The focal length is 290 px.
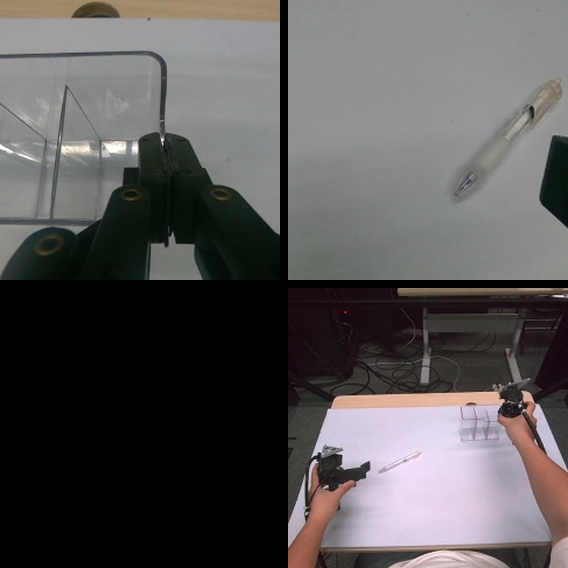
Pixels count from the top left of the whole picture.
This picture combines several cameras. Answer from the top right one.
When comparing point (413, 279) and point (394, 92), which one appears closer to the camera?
point (413, 279)

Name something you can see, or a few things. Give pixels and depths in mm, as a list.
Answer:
- pen [509, 137]: 216 mm

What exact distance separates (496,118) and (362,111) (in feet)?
0.323

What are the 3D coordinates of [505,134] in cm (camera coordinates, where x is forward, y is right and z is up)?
(21.7, 5.3, 0.4)

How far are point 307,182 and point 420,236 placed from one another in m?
0.068

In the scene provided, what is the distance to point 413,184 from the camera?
17.4 centimetres

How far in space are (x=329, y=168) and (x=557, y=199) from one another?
117mm

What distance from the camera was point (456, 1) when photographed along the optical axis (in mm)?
301

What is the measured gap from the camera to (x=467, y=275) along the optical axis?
155 mm

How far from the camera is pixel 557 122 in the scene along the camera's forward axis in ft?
0.793

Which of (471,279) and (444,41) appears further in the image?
(444,41)

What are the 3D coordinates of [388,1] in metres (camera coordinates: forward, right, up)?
(0.271, -0.037, 0.128)

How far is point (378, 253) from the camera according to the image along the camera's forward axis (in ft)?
0.481

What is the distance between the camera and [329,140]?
6.83 inches

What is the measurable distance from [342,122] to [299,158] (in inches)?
1.46

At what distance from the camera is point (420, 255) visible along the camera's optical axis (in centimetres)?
15.3

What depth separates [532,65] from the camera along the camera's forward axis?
27.5 cm

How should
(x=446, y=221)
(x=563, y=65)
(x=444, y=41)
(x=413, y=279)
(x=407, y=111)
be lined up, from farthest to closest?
(x=563, y=65) → (x=444, y=41) → (x=407, y=111) → (x=446, y=221) → (x=413, y=279)
